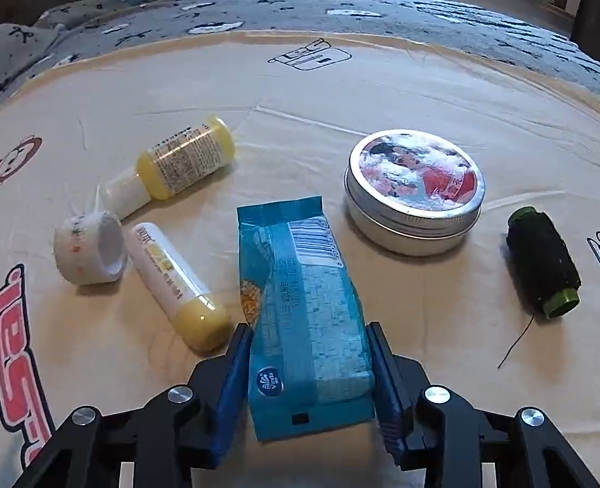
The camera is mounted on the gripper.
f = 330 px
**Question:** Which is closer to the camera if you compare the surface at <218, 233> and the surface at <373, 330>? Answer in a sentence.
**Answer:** That's the surface at <373, 330>.

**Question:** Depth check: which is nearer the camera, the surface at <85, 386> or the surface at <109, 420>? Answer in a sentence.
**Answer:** The nearer one is the surface at <109, 420>.

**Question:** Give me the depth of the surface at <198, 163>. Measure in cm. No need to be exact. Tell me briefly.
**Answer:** Around 17 centimetres.

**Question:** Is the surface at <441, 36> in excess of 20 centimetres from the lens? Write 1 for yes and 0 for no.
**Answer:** 1

